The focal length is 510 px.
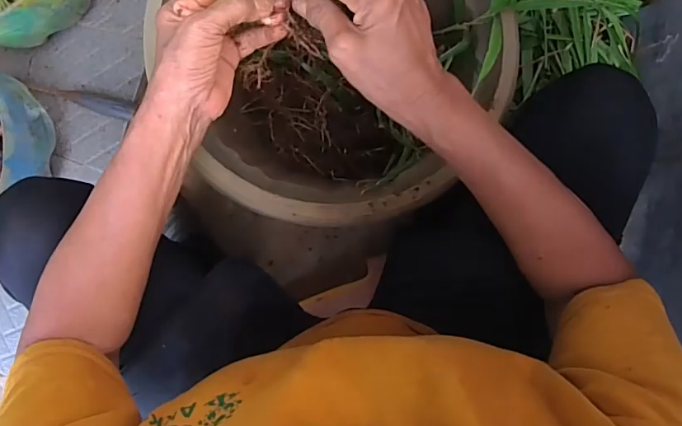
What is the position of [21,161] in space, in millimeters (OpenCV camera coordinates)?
(-389, -53, 531)

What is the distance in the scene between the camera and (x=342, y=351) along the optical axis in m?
0.300

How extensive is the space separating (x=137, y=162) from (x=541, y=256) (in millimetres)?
295

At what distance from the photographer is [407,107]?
1.101 feet

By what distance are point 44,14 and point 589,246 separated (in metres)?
0.666

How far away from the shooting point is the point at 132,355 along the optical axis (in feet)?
1.351

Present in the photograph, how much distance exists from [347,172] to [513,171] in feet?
1.198

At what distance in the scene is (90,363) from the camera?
0.313 m

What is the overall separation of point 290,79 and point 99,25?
0.297 m

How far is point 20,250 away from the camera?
0.350m

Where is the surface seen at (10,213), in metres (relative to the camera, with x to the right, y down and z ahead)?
(-0.266, 0.009, 0.350)

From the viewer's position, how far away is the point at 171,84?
0.320 metres

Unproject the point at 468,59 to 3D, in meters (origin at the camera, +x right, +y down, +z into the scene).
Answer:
(0.148, -0.163, 0.538)

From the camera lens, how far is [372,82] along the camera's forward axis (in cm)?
33.0

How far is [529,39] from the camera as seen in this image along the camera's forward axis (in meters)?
0.723

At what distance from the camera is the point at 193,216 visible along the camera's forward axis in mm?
765
